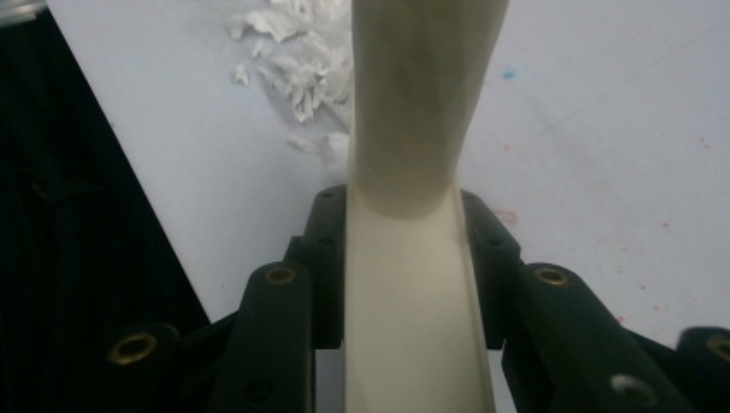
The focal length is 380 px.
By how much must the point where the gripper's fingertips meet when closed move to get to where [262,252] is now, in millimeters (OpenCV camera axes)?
(-57, 15, 65)

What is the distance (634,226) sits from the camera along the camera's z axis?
0.701 ft

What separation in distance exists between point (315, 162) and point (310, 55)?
0.074 meters

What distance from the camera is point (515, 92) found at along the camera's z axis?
0.242m

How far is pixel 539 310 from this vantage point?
0.207 feet

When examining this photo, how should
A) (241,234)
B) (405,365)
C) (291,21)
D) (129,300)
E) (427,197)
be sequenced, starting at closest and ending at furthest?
(405,365) → (427,197) → (241,234) → (129,300) → (291,21)

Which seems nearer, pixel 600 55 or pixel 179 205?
pixel 179 205

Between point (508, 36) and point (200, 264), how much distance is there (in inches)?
9.72

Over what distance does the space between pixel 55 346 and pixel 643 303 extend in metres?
0.298

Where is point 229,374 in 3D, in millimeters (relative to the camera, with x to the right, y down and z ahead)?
(-18, 23, 50)

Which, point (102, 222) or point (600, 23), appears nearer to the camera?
point (102, 222)

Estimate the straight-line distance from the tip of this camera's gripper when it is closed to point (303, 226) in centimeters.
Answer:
8.2

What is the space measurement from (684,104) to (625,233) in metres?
0.127

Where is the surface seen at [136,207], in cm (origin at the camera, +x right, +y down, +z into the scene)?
(-13.5, 0.1, 22.1)

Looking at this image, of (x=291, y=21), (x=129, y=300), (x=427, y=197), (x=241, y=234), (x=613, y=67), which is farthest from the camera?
(x=613, y=67)

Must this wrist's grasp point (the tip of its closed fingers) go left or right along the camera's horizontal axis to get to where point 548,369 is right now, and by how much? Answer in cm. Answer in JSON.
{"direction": "right", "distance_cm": 2.0}

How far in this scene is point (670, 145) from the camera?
243 millimetres

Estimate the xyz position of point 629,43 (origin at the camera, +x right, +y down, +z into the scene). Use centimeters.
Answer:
(20.0, -12.2, 28.0)

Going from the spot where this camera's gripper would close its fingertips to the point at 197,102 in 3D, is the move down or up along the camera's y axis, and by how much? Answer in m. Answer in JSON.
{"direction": "up", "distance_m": 0.064}

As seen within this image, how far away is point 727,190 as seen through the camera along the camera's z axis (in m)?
0.235

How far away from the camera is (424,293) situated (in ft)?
0.256

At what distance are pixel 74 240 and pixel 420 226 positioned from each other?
0.204 metres

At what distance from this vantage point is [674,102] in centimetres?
26.0

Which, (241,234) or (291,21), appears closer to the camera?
(241,234)

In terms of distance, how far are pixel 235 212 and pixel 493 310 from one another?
13.9 cm

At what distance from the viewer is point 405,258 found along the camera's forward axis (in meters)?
0.084

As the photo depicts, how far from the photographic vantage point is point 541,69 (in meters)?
0.254
